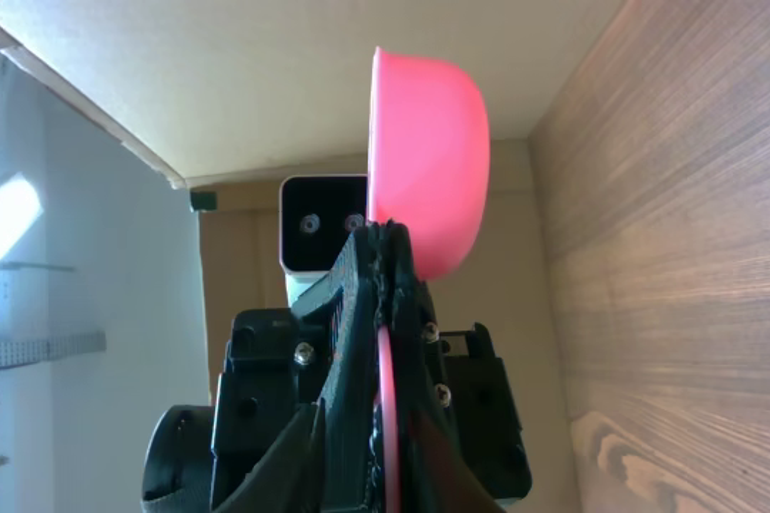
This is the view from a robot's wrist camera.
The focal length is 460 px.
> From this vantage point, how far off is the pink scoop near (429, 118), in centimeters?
It's 12.0cm away.
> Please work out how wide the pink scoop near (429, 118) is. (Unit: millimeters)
32mm
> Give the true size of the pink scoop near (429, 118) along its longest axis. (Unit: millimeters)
around 62mm
